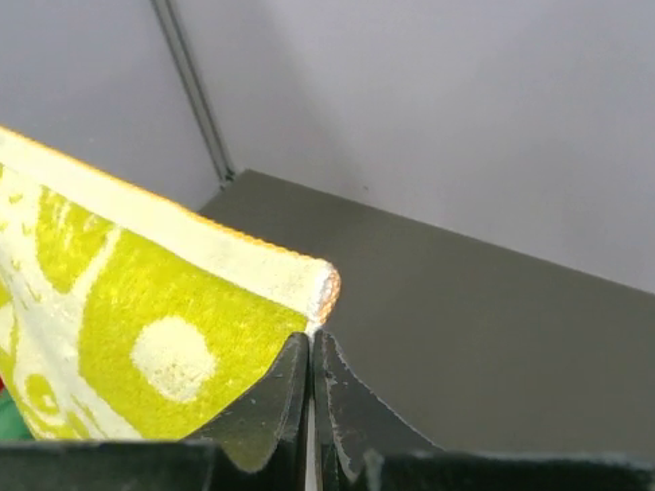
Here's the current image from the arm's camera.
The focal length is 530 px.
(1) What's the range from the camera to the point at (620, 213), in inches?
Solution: 25.9
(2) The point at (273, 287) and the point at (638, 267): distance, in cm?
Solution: 68.5
